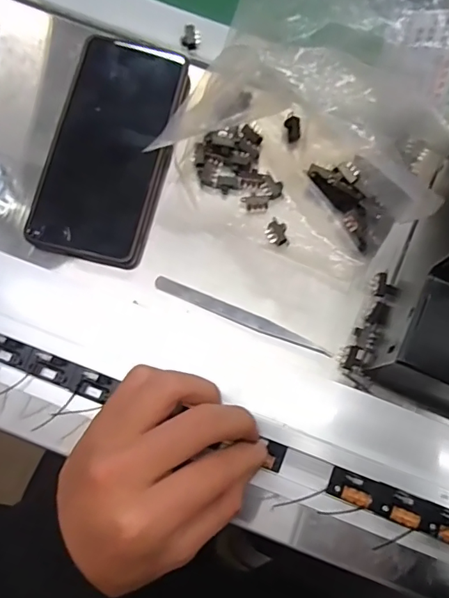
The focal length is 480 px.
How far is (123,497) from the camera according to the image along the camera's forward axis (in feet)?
0.700

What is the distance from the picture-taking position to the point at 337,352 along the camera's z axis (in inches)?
12.99

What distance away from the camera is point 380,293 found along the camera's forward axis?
33.0 cm

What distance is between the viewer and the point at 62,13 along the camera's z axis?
0.403m

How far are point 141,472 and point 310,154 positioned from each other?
0.254 m

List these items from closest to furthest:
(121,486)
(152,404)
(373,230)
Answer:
1. (121,486)
2. (152,404)
3. (373,230)

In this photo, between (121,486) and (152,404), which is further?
(152,404)

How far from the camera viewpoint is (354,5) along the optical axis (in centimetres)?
28.8

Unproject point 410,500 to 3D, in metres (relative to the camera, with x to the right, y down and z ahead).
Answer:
(0.108, 0.116, 0.268)

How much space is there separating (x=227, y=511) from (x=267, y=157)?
0.248 meters

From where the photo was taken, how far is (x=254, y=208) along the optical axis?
0.350 metres

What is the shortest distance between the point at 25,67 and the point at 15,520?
0.469 m

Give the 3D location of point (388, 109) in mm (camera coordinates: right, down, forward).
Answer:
(114, -131, 334)

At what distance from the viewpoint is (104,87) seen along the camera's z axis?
36.1 centimetres

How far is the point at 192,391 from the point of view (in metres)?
0.250

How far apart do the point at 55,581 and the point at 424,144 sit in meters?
0.375

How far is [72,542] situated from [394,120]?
0.328 meters

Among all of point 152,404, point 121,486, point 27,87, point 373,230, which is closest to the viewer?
point 121,486

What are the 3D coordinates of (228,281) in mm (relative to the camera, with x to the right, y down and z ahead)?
(3, -13, 345)

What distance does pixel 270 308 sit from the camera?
0.341 metres

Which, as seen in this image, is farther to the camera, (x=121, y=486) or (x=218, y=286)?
(x=218, y=286)

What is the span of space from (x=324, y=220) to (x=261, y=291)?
7.0 centimetres

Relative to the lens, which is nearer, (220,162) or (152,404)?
(152,404)
